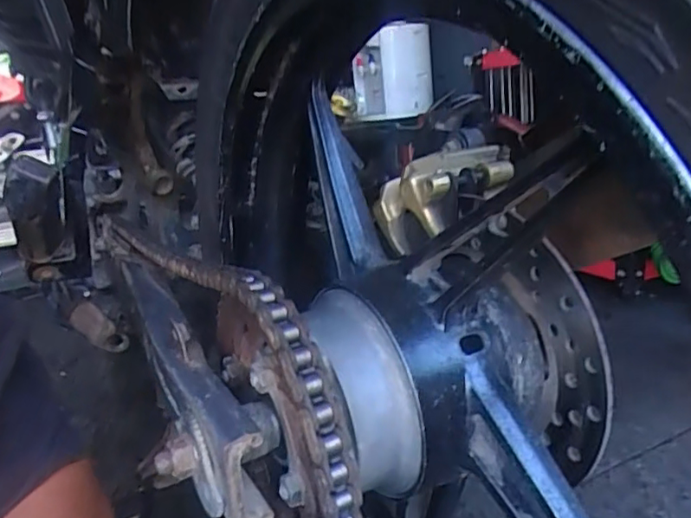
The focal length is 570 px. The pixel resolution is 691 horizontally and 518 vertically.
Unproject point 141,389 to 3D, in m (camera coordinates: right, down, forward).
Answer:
(-0.379, 0.242, 1.066)

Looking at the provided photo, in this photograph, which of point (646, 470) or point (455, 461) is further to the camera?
point (646, 470)

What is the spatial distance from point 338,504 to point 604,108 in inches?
7.25

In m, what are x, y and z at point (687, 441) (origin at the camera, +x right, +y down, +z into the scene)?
(0.452, 0.241, 0.758)

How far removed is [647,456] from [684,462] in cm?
4.1

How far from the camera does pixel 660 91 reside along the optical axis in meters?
0.143

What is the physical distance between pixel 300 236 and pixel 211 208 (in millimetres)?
83

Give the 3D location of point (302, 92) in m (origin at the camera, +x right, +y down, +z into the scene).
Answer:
(-0.029, -0.113, 0.388)

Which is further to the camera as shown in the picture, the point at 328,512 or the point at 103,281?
the point at 103,281

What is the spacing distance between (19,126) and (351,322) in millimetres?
826

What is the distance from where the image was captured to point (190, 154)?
23.83 inches

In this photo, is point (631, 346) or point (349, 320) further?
point (631, 346)

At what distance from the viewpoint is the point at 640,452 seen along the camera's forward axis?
0.750 m

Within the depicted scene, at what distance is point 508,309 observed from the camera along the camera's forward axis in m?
0.326

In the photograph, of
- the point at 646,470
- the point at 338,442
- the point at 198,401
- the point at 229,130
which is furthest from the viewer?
the point at 646,470

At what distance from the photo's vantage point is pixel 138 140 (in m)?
0.628

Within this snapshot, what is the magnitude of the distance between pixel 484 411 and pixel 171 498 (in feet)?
1.954

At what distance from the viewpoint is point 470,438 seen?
29.6 cm

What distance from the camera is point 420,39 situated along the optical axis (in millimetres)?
1986

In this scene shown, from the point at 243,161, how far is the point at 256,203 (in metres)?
0.044

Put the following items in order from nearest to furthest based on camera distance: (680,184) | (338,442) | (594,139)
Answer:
(680,184) < (594,139) < (338,442)

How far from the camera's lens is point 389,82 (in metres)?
2.154

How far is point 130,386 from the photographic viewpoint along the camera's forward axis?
1068mm
